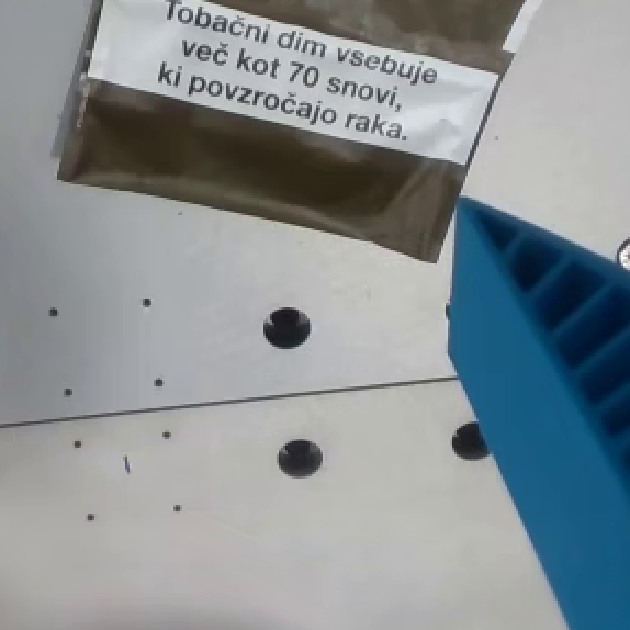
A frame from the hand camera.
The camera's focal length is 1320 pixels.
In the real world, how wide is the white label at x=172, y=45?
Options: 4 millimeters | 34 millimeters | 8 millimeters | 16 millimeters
34 millimeters
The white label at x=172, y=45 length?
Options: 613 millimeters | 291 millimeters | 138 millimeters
138 millimeters
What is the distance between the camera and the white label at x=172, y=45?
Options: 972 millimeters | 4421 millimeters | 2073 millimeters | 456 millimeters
456 millimeters
